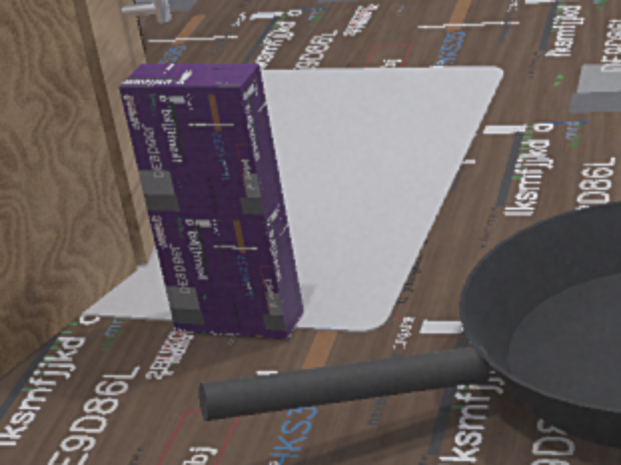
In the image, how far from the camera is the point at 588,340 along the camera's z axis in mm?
907

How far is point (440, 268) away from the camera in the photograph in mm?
1017

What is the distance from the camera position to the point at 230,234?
93.0 centimetres

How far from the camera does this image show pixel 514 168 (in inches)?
44.57

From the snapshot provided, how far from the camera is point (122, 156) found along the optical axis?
3.388 ft

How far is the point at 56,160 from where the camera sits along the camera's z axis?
0.982 m

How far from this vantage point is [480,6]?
4.756ft

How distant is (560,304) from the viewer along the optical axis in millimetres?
947

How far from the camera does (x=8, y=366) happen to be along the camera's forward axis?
3.207 feet
